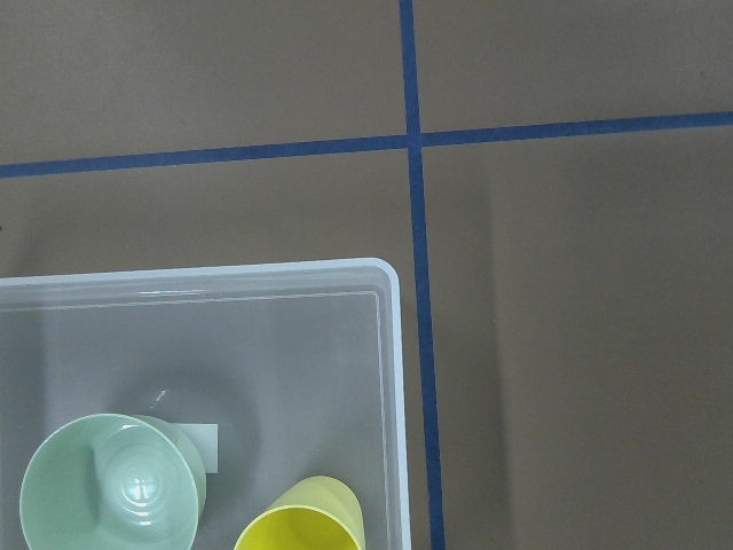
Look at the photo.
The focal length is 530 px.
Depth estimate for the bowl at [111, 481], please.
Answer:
Roughly 37.8cm from the viewpoint.
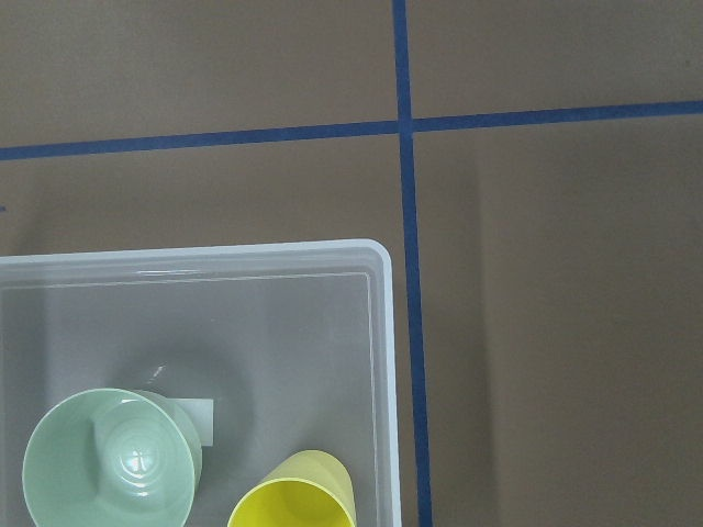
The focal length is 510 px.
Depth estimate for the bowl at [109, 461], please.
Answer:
Roughly 37.5cm from the viewpoint.
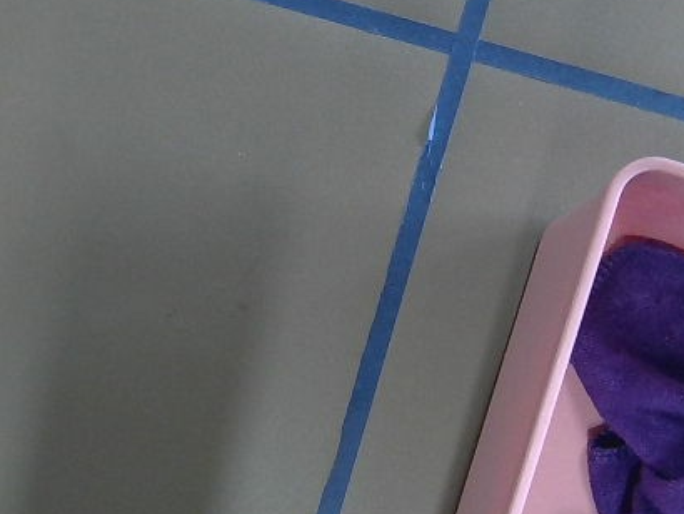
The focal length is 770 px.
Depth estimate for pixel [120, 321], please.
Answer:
Roughly 34.6cm from the viewpoint.
